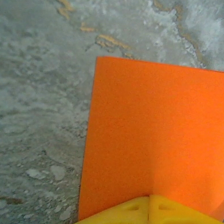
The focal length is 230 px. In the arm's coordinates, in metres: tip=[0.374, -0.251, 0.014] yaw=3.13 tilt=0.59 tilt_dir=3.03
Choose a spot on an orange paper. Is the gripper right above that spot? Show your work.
Orange paper: at (180, 129)
Going straight down, the gripper lands at: (145, 208)
Offset right in the image ≈ 0.014 m
Offset up in the image ≈ 0.034 m
Image right, in the arm's axes = (cos(yaw), sin(yaw)) = (cos(3.13), sin(3.13)) = (-1.000, 0.012)
Image up, in the arm's axes = (-sin(yaw), cos(yaw)) = (-0.012, -1.000)
Move = offset right * image right + offset up * image up = 0.014 * (-1.000, 0.012) + 0.034 * (-0.012, -1.000) = (-0.014, -0.034) m
Target = tip + move = (0.374, -0.251) + (-0.014, -0.034) = (0.360, -0.285) m
Distance to move = sqrt((-0.014)^2 + (-0.034)^2) = 0.037 m
Lined up (within 0.02 m)? 0.037 >= 0.02, so no
